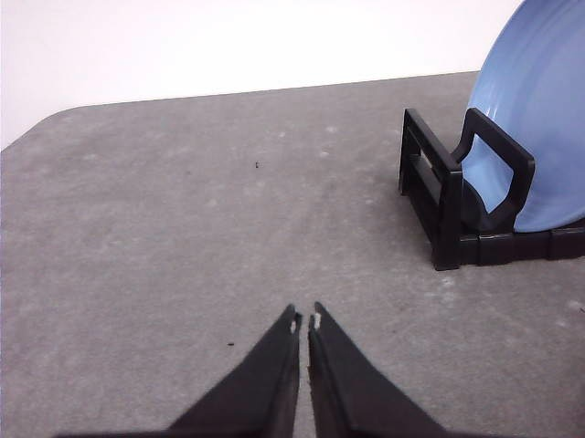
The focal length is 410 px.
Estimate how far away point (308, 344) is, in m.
0.106
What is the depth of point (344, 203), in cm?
38.8
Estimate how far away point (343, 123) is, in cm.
55.2
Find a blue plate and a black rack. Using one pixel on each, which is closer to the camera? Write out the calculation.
Blue plate: pixel (528, 88), depth ~ 35.0 cm
Black rack: pixel (466, 234), depth ~ 30.0 cm
Depths: 30.0 < 35.0
Closer to the camera: black rack
